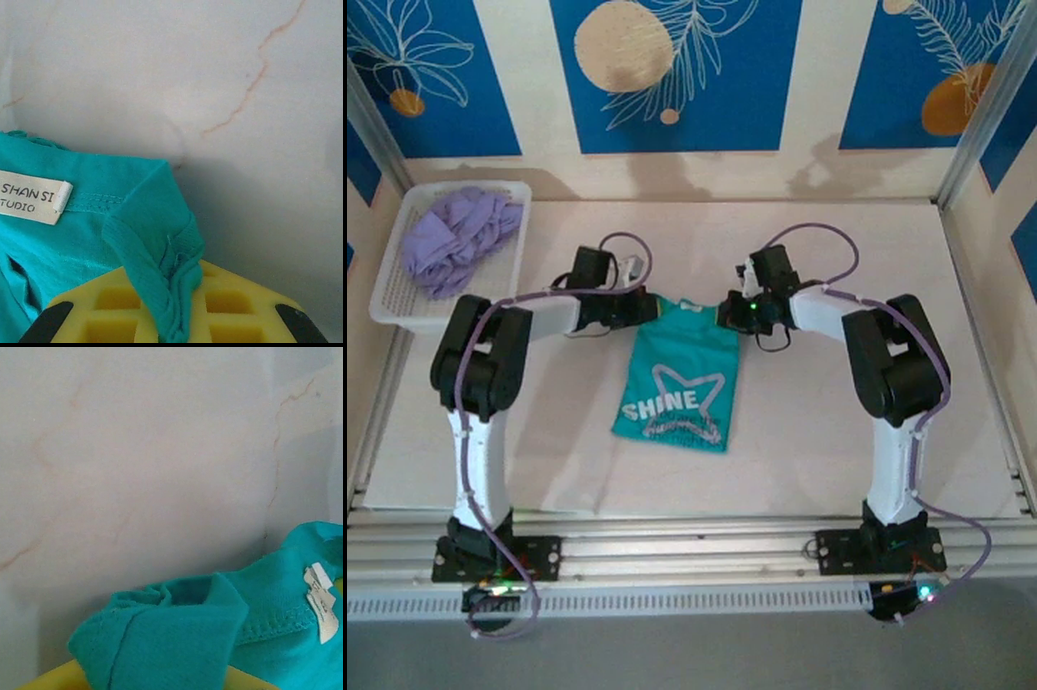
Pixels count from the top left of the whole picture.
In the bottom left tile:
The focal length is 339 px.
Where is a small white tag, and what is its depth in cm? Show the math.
Position in the image: (321, 602)
Endpoints: (314, 563), (329, 639)
Size in the image = sqrt((329 - 314)^2 + (639 - 563)^2) = 77 px
Real size ≈ 2.9 cm
Distance from the camera = focal length * real size / size in the image = 339 * 2.9 / 77 = 12.8 cm
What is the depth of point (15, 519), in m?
0.092
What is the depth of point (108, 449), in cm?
11.4
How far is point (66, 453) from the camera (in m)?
0.104
